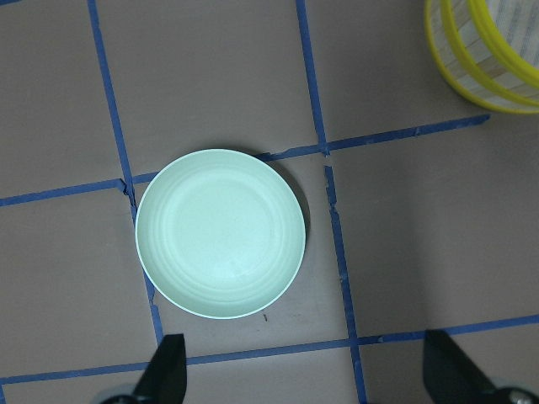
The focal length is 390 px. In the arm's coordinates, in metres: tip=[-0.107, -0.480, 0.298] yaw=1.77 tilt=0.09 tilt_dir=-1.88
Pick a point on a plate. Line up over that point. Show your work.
Plate: at (220, 229)
Where the gripper would land: (305, 237)
Offset right in the picture ~ -0.104 m
Offset up in the picture ~ 0.008 m
Picture right, in the arm's axes = (cos(yaw), sin(yaw)) = (cos(1.77), sin(1.77)) = (-0.198, 0.980)
Picture up, in the arm's axes = (-sin(yaw), cos(yaw)) = (-0.980, -0.198)
Move = offset right * picture right + offset up * picture up = -0.104 * (-0.198, 0.980) + 0.008 * (-0.980, -0.198) = (0.013, -0.104) m
Target = tip + move = (-0.107, -0.480) + (0.013, -0.104) = (-0.094, -0.584) m
Distance to move = sqrt(0.013**2 + (-0.104)**2) = 0.105 m
Lined up before the move (within 0.02 m)? 0.105 >= 0.02, so no
